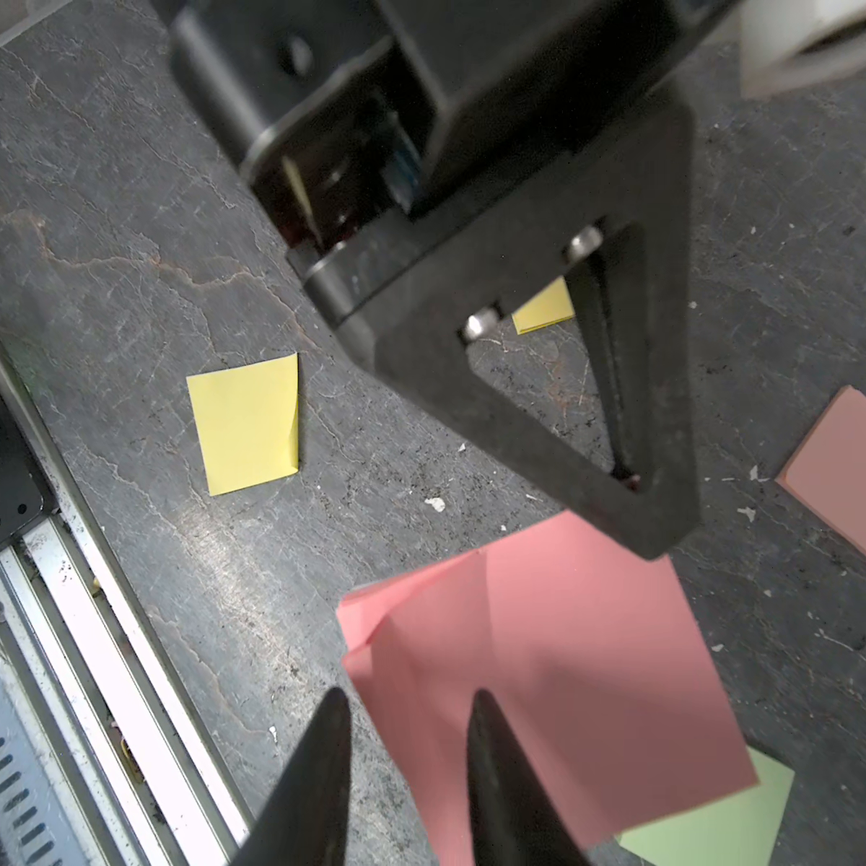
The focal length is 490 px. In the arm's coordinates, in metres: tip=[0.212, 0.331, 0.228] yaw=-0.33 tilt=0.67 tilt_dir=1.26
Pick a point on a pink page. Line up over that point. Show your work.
Pink page: at (557, 623)
Where the gripper would land: (418, 689)
Error right in the picture ≈ 0.032 m
Error up in the picture ≈ 0.013 m
Picture right, in the arm's axes = (cos(yaw), sin(yaw)) = (cos(-0.33), sin(-0.33)) = (0.946, -0.324)
Picture up, in the arm's axes = (-sin(yaw), cos(yaw)) = (0.324, 0.946)
Move = error right × picture right + error up × picture up = 0.032 × (0.946, -0.324) + 0.013 × (0.324, 0.946) = (0.034, 0.002) m
New position = tip + move = (0.212, 0.331) + (0.034, 0.002) = (0.246, 0.333) m
Distance to move = √(0.034² + 0.002²) = 0.034 m
Lined up before the move (within 0.02 m)? 0.034 ≥ 0.02, so no
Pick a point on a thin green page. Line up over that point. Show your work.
Thin green page: at (721, 834)
Where the gripper would land: (418, 689)
Error right in the picture ≈ 0.170 m
Error up in the picture ≈ -0.119 m
Picture right, in the arm's axes = (cos(yaw), sin(yaw)) = (cos(-0.33), sin(-0.33)) = (0.946, -0.324)
Picture up, in the arm's axes = (-sin(yaw), cos(yaw)) = (0.324, 0.946)
Move = error right × picture right + error up × picture up = 0.170 × (0.946, -0.324) + (-0.119) × (0.324, 0.946) = (0.122, -0.168) m
New position = tip + move = (0.212, 0.331) + (0.122, -0.168) = (0.334, 0.163) m
Distance to move = √(0.122² + (-0.168)²) = 0.208 m
Lined up before the move (within 0.02 m)? 0.208 ≥ 0.02, so no
